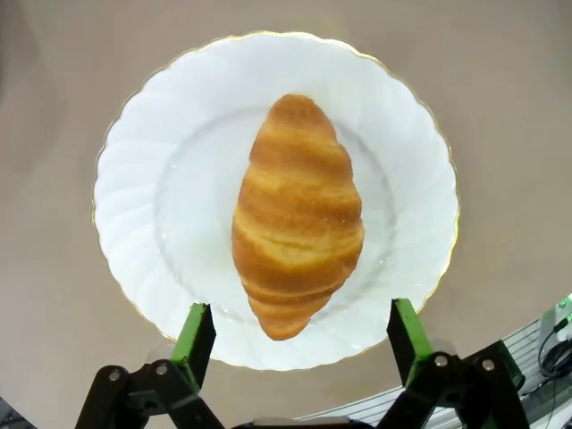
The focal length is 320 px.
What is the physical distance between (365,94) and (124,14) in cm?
14.3

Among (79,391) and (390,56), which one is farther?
(79,391)

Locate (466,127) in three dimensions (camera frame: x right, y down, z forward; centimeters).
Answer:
(10.7, -5.6, 16.6)

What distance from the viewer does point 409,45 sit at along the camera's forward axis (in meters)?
0.149

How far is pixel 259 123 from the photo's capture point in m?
0.161

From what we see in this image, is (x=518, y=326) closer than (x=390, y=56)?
No

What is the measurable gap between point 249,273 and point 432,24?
16.8cm

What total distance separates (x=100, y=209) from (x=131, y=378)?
0.396 ft

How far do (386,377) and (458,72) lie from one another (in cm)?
25.0

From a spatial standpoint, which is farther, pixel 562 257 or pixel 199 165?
pixel 562 257

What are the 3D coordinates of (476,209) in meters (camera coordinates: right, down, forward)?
(0.126, -0.008, 0.188)

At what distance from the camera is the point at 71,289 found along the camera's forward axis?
22.1 cm

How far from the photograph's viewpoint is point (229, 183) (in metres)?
0.176

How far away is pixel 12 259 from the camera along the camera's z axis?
0.693 ft

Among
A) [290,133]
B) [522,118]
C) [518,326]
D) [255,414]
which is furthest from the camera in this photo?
[255,414]

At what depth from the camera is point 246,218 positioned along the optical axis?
0.152 m

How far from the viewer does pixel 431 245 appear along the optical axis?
0.607 ft

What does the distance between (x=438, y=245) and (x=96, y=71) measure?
0.234 meters

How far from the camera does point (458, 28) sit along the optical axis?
14.2cm

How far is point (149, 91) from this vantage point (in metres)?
0.147

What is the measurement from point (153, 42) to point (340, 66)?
10.3 cm

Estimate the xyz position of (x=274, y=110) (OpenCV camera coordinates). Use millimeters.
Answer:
(-5, -51, 142)

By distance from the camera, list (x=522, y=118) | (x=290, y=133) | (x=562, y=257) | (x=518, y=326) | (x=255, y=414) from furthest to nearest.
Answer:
(x=255, y=414)
(x=518, y=326)
(x=562, y=257)
(x=522, y=118)
(x=290, y=133)
